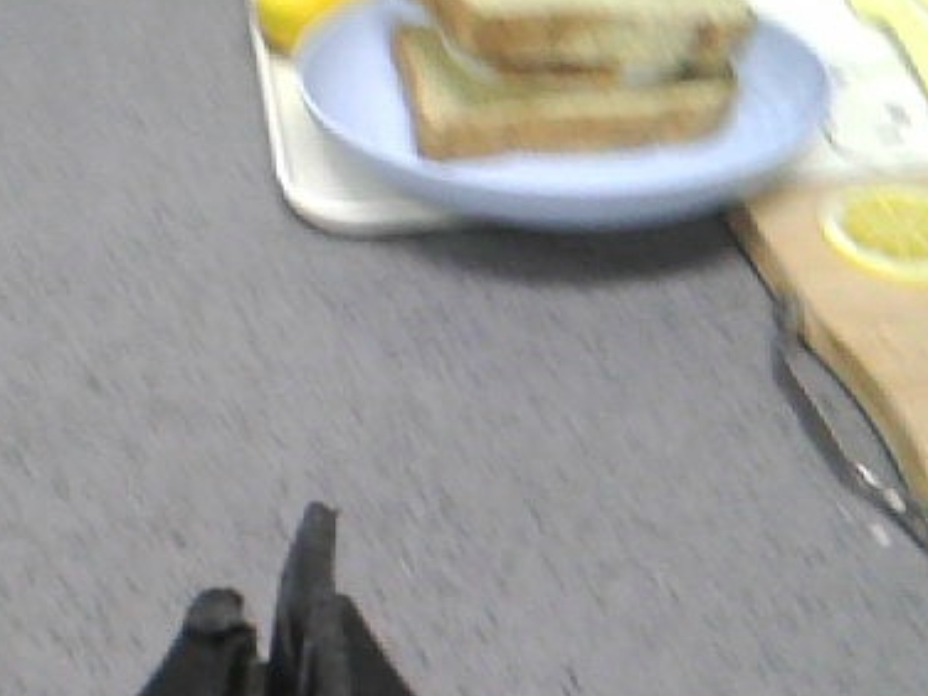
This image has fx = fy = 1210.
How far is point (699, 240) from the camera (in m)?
0.500
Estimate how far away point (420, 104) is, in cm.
51.1
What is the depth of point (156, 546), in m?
0.388
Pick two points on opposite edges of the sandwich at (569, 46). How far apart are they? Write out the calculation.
Physical size ≈ 15.0 cm
Edge pixels: (393, 46), (739, 46)
Apparent size = 739 - 393 = 346 px
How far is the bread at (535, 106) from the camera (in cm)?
50.6
